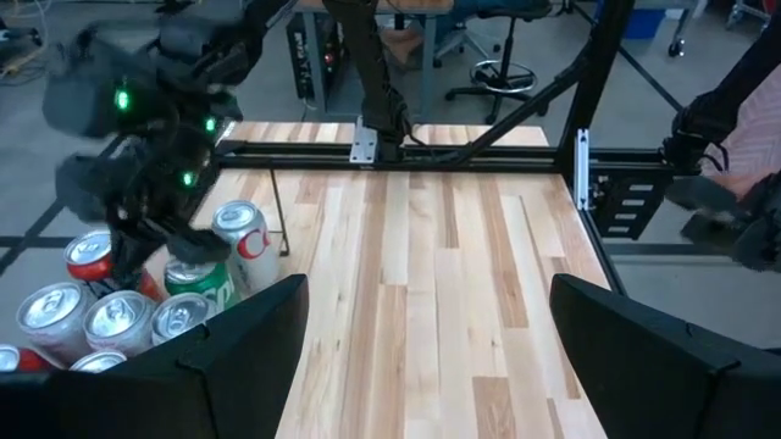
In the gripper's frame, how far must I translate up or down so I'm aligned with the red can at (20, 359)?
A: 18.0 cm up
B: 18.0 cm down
B
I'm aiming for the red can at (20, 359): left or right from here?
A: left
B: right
A
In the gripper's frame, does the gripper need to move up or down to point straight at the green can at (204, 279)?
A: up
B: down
B
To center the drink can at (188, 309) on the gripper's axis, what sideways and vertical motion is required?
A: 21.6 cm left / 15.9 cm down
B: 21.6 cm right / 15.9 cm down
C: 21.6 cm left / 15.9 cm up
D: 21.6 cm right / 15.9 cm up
A
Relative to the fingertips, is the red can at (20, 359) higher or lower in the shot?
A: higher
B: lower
B
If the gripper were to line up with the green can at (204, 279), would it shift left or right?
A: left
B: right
A
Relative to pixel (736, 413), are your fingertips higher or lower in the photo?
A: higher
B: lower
A
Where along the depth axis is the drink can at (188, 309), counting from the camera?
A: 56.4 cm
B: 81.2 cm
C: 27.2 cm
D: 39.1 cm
D
